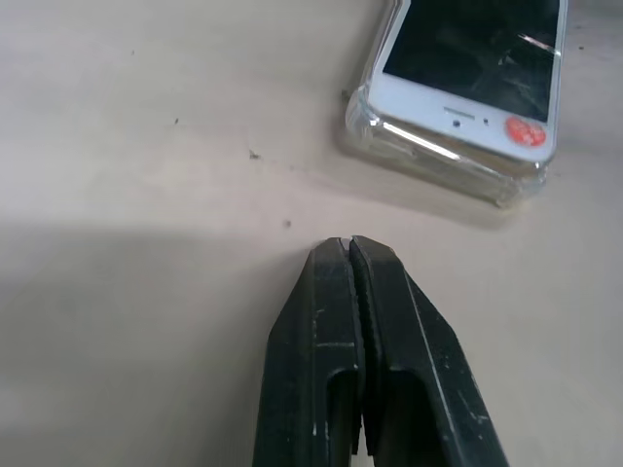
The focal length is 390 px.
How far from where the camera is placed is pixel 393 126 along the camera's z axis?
0.112m

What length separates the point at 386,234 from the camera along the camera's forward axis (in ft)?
0.346

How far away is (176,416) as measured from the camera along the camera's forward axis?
79 millimetres

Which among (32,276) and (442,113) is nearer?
(32,276)

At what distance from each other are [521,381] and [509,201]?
0.051 meters

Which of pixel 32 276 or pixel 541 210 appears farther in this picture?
pixel 541 210

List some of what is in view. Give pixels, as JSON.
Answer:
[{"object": "clear plastic phone case", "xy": [443, 161]}]

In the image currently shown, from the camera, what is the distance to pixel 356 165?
0.376 ft

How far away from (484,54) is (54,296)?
0.145m

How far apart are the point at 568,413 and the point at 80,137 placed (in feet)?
0.479

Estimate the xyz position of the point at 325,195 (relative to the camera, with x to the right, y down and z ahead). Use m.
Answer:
(0.004, -0.011, 0.109)

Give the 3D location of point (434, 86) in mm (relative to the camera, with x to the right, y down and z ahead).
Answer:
(38, -46, 118)

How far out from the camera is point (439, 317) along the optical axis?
0.067 metres

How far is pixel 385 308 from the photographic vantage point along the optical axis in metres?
0.066

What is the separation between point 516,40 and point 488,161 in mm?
54

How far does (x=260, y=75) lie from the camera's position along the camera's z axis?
128mm

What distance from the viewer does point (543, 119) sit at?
4.56 inches
